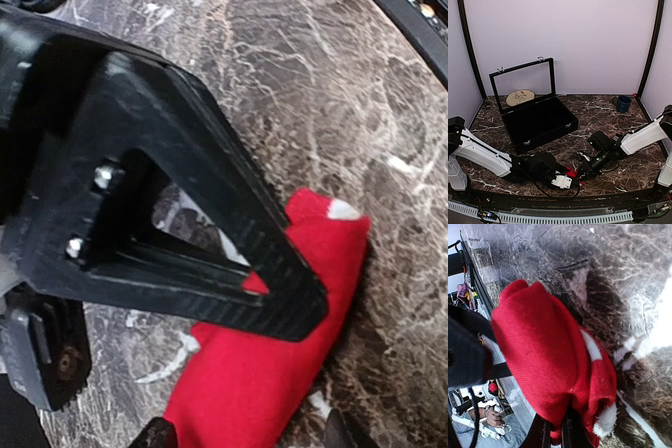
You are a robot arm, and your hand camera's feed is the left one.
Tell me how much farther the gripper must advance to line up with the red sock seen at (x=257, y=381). 1.5 centimetres.
